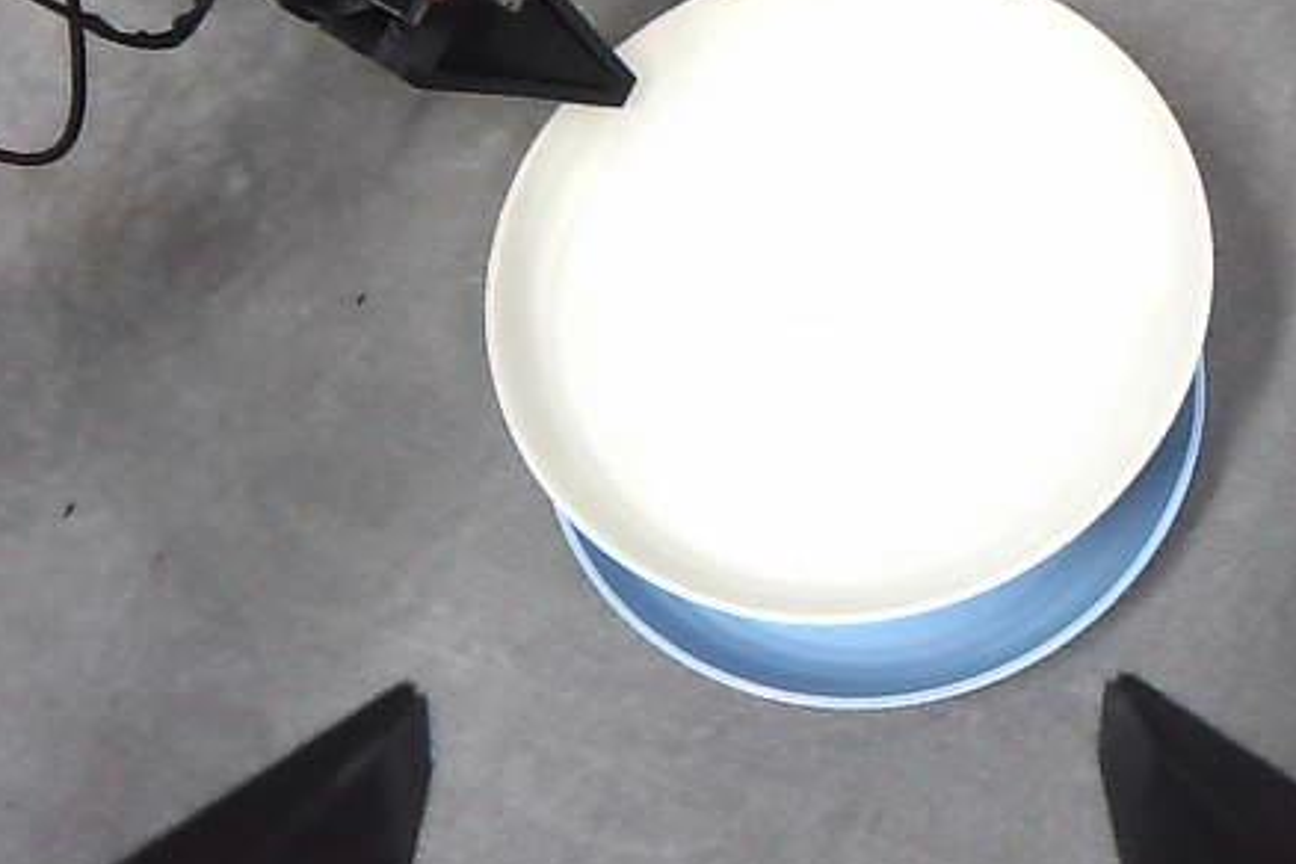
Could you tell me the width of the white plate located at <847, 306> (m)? 0.207 m.
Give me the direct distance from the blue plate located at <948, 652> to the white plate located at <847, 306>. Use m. 0.109 m.
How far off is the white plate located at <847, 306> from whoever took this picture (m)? 0.408 m.
